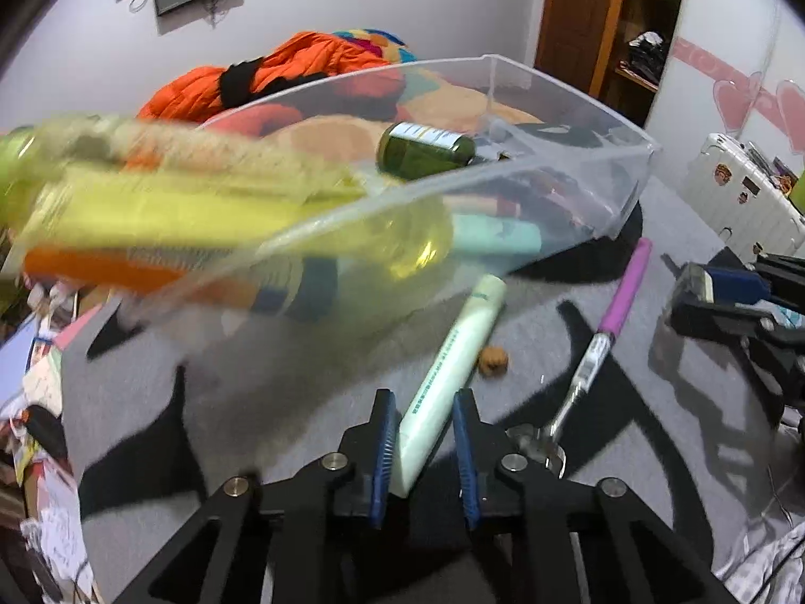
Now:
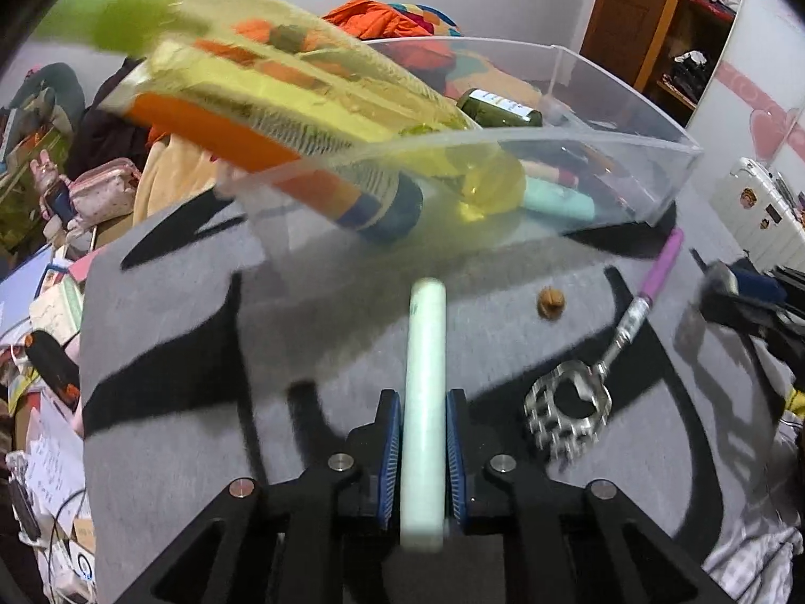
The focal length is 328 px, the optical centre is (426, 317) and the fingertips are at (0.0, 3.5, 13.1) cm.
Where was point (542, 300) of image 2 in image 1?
[482, 360]
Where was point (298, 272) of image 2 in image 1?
[230, 364]
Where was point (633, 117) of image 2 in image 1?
[586, 118]
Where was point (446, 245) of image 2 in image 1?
[372, 314]
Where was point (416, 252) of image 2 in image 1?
[341, 327]
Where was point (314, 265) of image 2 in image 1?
[245, 353]
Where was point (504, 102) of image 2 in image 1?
[429, 133]
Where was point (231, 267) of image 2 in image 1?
[176, 356]
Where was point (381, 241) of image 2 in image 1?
[305, 319]
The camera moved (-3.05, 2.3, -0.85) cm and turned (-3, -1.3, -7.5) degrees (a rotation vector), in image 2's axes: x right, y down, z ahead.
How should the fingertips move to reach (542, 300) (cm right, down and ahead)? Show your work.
Match in image 1: (482, 360)
Lens distortion: too large to triangulate
Depth by eye ≈ 14.9 cm
Right of the camera ≈ 5.5 cm
Down from the camera ≈ -0.8 cm
Offset = (right, down, depth) − fingertips = (5.5, -0.8, 14.9) − (0.0, 3.5, 13.1) = (5.5, -4.3, 1.8) cm
Between the fingers? no
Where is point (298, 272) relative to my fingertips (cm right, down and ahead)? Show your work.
Match in image 1: (230, 364)
Lens distortion: too large to triangulate
Depth by eye ≈ 13.2 cm
Right of the camera ≈ -5.5 cm
Down from the camera ≈ -1.9 cm
Offset = (right, down, depth) − fingertips = (-5.5, -1.9, 13.2) − (0.0, 3.5, 13.1) = (-5.5, -5.4, 0.1) cm
Between the fingers? no
